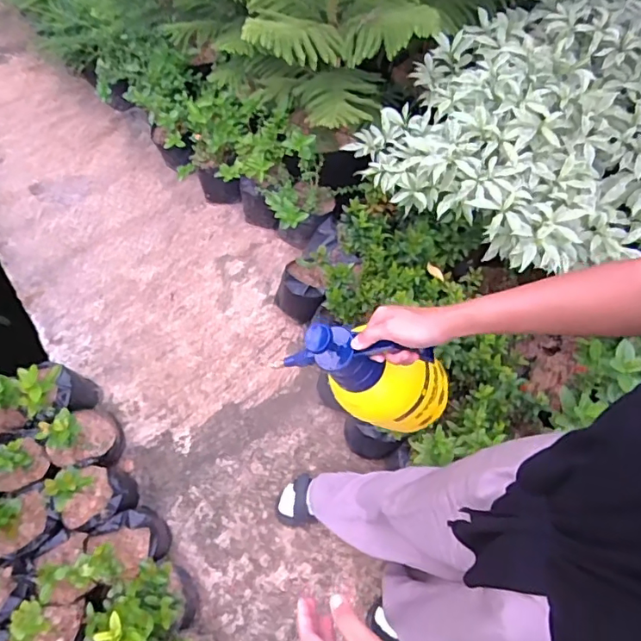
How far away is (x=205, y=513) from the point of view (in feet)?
3.98

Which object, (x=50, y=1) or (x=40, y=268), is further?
(x=50, y=1)

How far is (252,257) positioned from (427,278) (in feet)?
1.77

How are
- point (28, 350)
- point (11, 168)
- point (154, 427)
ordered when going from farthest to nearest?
point (28, 350)
point (11, 168)
point (154, 427)

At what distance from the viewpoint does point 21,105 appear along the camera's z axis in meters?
2.00

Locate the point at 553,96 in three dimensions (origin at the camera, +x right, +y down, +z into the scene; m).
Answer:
(0.452, -0.435, 0.971)

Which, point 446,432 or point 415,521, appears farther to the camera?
point 446,432

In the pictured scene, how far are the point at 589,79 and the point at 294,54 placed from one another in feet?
1.99

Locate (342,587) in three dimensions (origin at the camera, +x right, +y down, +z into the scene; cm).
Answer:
(4.7, 56.5, 114.3)

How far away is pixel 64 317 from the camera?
1.44 metres

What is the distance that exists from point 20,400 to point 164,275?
52.6 cm

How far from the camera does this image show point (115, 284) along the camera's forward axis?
4.930ft

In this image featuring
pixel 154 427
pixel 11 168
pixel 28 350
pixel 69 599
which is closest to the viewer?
pixel 69 599

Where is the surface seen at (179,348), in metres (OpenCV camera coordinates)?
(-0.370, 0.071, 1.360)

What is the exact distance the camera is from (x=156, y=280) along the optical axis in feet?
4.92

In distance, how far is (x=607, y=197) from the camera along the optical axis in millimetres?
991

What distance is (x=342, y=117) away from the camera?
1.11 meters

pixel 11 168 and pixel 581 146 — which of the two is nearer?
pixel 581 146

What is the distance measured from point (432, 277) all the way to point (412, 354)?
72.1 centimetres

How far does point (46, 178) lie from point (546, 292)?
173.0 centimetres

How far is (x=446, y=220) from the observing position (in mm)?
1189

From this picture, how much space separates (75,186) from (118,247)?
314 millimetres

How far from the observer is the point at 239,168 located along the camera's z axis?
1.38 metres
